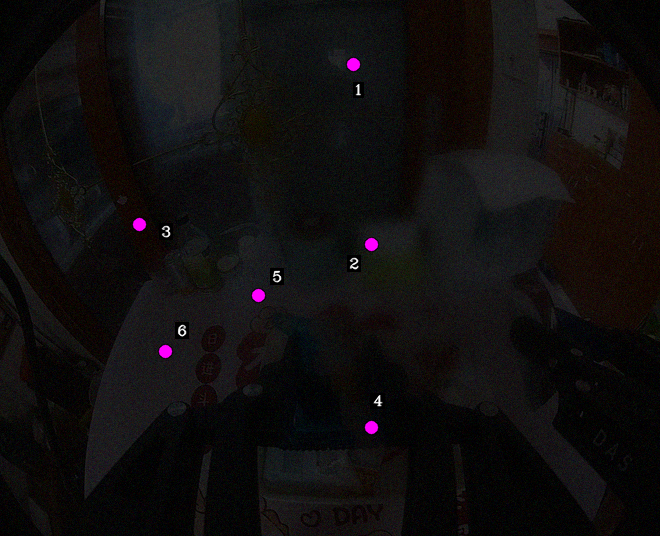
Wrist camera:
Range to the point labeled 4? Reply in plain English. 9.3 cm or so.
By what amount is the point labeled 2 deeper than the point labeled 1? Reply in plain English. The point labeled 2 sits 17.3 cm further back.
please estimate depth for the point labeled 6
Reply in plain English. Somewhere near 44.2 cm.
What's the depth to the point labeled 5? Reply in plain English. 54.5 cm.
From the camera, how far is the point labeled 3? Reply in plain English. Close to 48.2 cm.
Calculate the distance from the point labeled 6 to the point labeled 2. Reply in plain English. Close to 49.2 cm.
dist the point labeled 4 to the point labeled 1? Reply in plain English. Close to 52.4 cm.
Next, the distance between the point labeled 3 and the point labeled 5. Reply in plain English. Looks like 35.4 cm.
